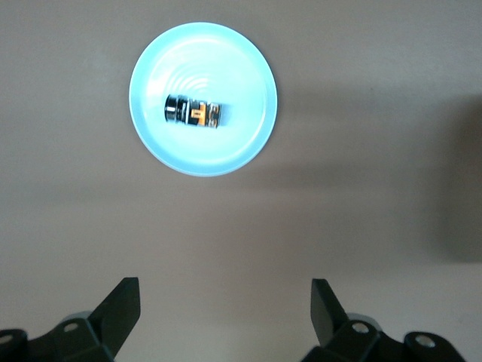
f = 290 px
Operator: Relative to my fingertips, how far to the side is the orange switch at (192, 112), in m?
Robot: Left: 0.051 m.
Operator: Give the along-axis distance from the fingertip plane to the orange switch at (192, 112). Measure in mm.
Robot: 197 mm.
